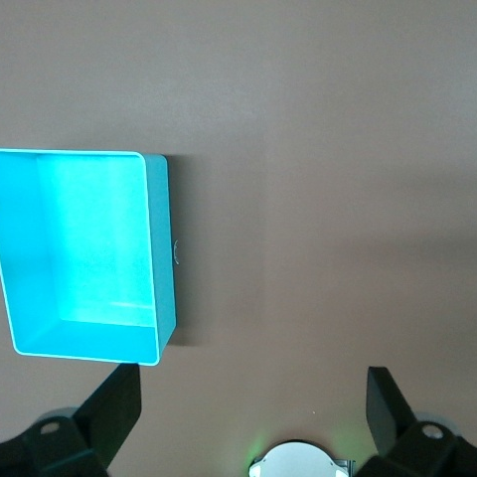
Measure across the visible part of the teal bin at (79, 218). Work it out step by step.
Physical size ≈ 33.2 cm
Edge pixels: (73, 151), (83, 359)
Size in pixels = sqrt((83 - 73)^2 + (359 - 151)^2) = 208 px
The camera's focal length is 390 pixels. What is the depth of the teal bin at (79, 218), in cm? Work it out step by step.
Distance = focal length * physical size / size in pixels = 390 * 33.2 / 208 = 62.3 cm
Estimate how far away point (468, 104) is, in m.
0.542
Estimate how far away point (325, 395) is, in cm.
68.9
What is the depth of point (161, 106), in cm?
58.3
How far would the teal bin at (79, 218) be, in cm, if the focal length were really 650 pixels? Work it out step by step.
Distance = focal length * physical size / size in pixels = 650 * 33.2 / 208 = 103.8 cm
